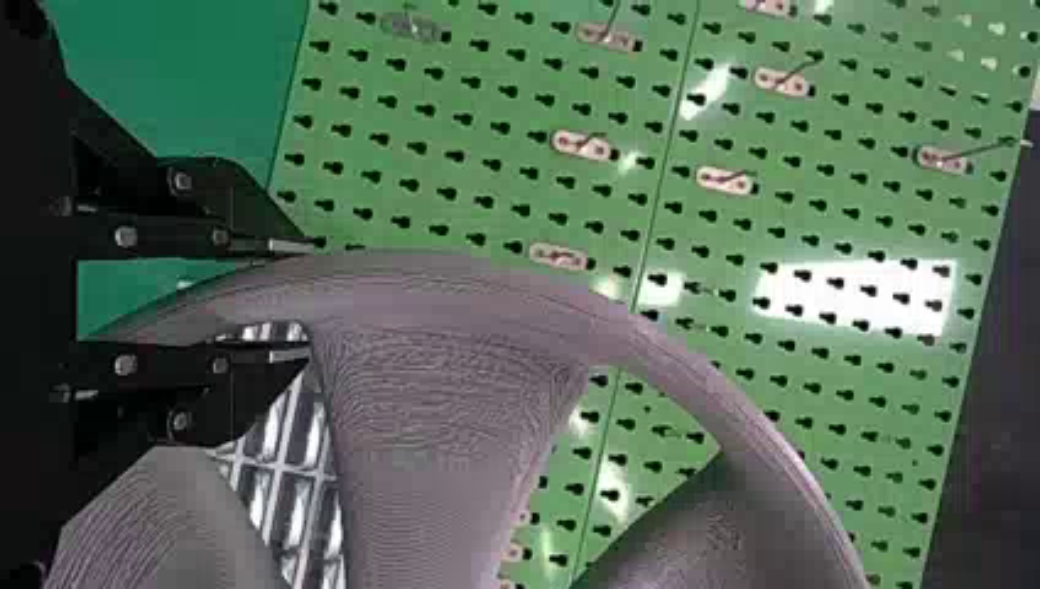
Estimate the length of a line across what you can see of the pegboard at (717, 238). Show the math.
True size ≈ 85.7 cm
Edges: (282, 140), (983, 299)
Size in the image = sqrt((983 - 282)^2 + (299 - 140)^2) = 719 px
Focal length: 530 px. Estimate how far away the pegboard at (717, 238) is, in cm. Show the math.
Depth = focal length * true size / size in the image = 530 * 85.7 / 719 = 63.2 cm
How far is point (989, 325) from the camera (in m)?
0.837
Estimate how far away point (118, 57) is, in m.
0.416
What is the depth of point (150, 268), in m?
0.467
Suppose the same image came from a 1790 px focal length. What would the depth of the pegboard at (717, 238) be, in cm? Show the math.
Depth = focal length * true size / size in the image = 1790 * 85.7 / 719 = 213.4 cm
